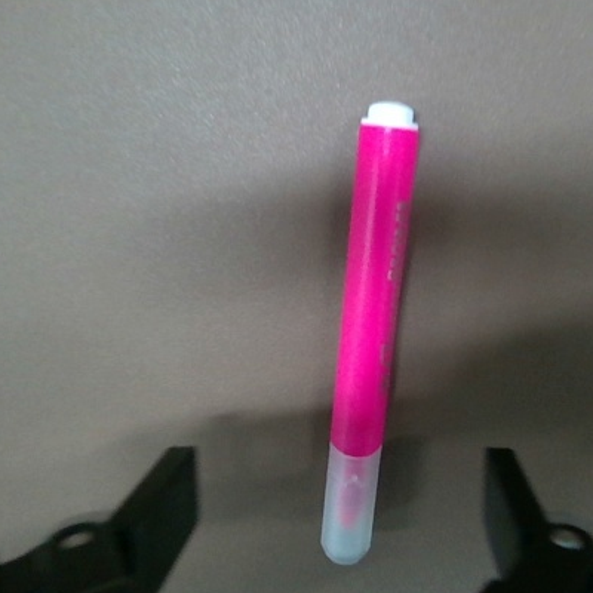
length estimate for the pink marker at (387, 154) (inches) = 5.3
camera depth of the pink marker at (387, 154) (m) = 0.145
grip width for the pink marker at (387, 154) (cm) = 1.4
